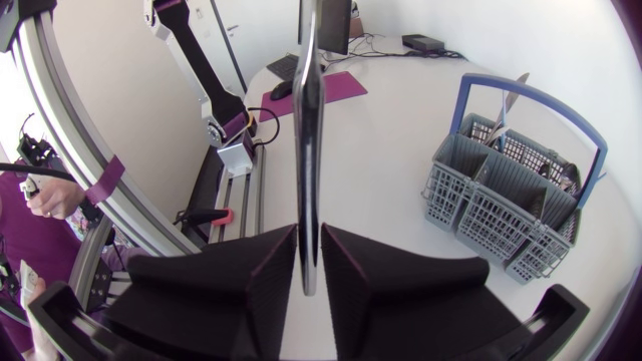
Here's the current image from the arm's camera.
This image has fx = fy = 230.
What depth would a depth sensor at the camera report for the surface at (276, 25)? Answer in inches.
Answer: approx. 89.0 inches
I need the depth offset of the surface at (133, 91) relative to the surface at (339, 111), please. Answer in inches.
Answer: approx. 24.1 inches
What's the additional depth of the surface at (422, 127) compared with the surface at (508, 161)? Answer in inches.
Answer: approx. 10.8 inches
Estimate depth: the surface at (204, 201). Answer in inches.
Answer: approx. 69.6 inches
